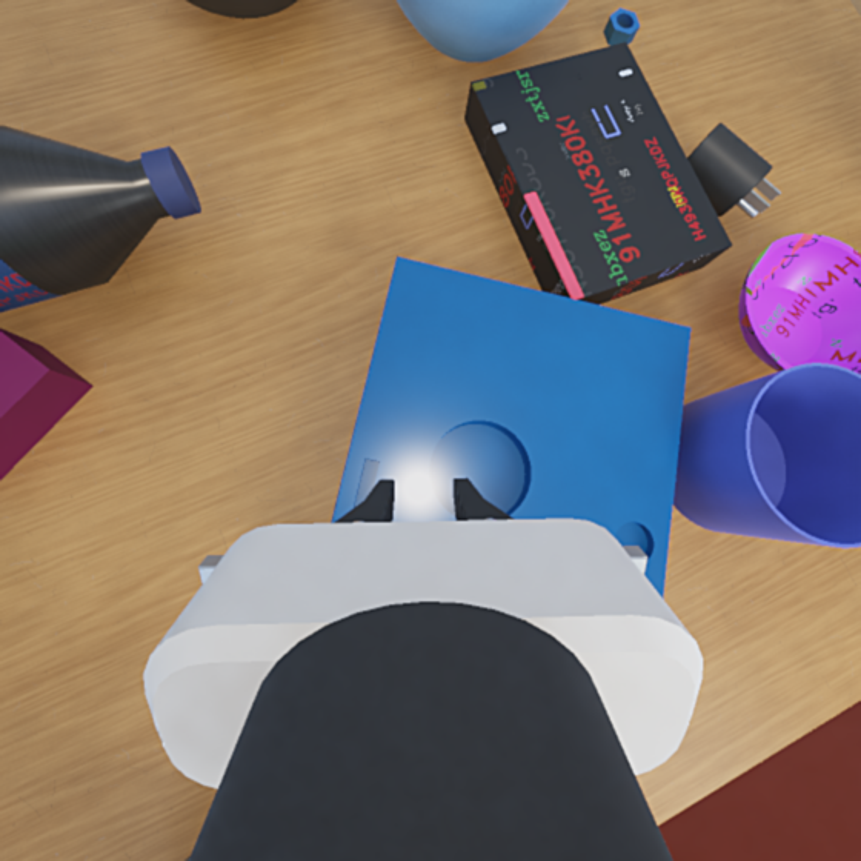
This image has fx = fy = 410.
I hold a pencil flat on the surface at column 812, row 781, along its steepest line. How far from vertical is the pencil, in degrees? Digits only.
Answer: 0
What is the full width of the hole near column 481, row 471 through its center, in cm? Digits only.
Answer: 5
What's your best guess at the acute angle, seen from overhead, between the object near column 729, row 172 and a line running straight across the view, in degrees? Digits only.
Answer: 43
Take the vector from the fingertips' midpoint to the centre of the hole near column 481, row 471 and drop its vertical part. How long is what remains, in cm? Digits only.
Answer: 3
